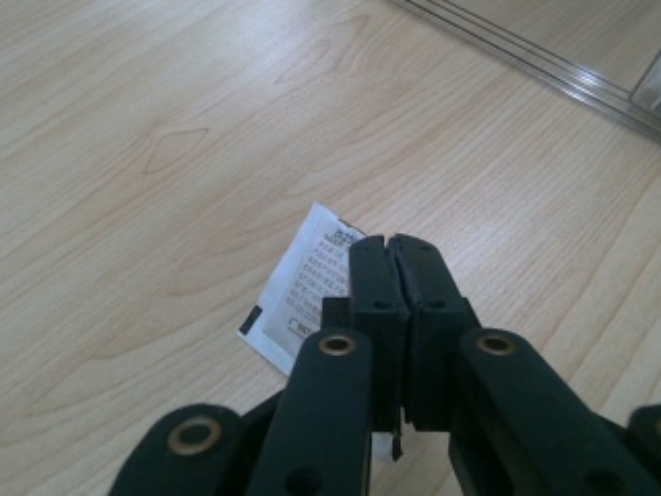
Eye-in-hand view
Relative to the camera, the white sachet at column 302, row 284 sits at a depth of 0.136 m.
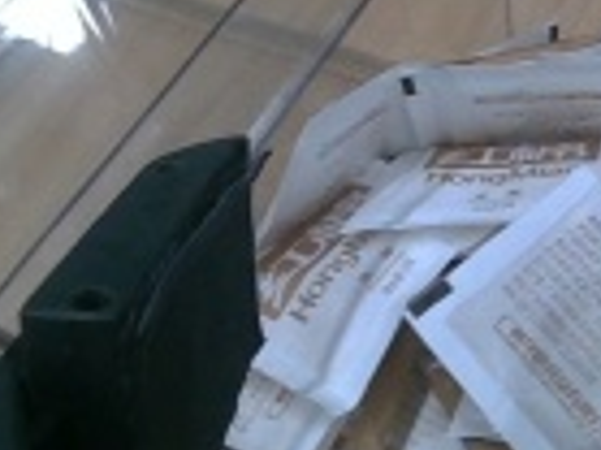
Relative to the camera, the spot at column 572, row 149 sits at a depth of 0.220 m.
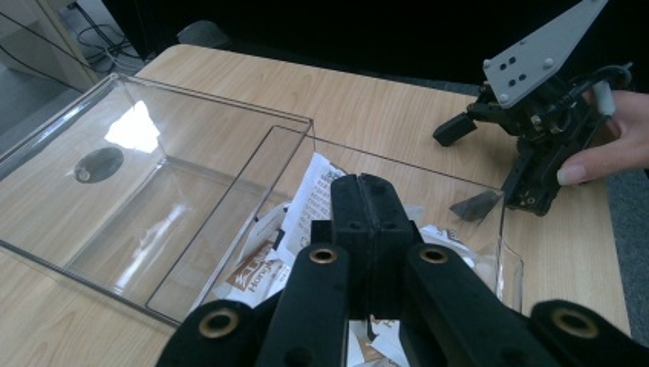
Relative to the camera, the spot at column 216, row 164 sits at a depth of 0.341 m.
